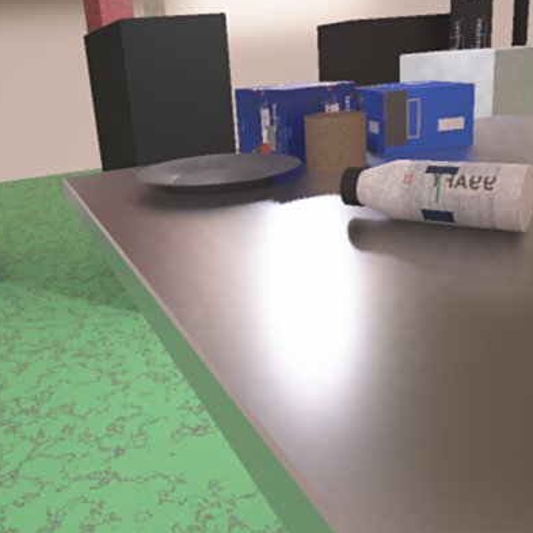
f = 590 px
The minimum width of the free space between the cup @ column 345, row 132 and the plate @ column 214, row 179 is 1.8 centimeters.
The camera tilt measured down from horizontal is 20 degrees.
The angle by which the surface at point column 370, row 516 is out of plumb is 90 degrees.
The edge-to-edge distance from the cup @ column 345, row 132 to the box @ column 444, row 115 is 4.2 centimeters.
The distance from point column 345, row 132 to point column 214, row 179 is 14.6 centimeters.
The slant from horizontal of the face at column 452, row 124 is 90 degrees.
